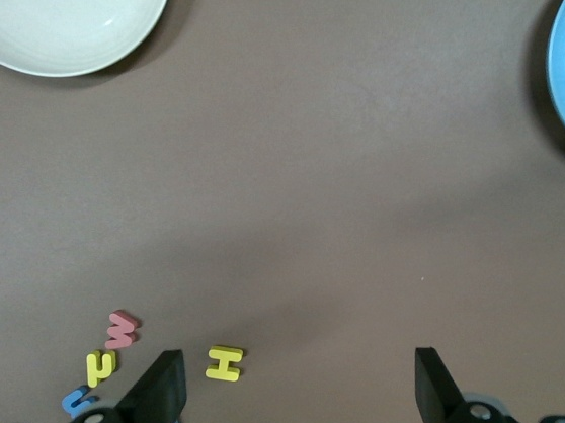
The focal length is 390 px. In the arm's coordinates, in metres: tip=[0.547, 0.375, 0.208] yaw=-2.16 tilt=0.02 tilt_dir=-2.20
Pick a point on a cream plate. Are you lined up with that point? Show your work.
Cream plate: at (71, 20)
Spot straight below the gripper: (308, 248)
Offset right in the picture ≈ -0.201 m
Offset up in the picture ≈ 0.207 m
Picture right, in the arm's axes = (cos(yaw), sin(yaw)) = (cos(-2.16), sin(-2.16)) = (-0.556, -0.831)
Picture up, in the arm's axes = (-sin(yaw), cos(yaw)) = (0.831, -0.556)
Move = offset right × picture right + offset up × picture up = -0.201 × (-0.556, -0.831) + 0.207 × (0.831, -0.556) = (0.284, 0.052) m
New position = tip + move = (0.547, 0.375) + (0.284, 0.052) = (0.831, 0.427) m
Length of the move = √(0.284² + 0.052²) = 0.289 m
Lined up (within 0.02 m)? 0.289 ≥ 0.02, so no
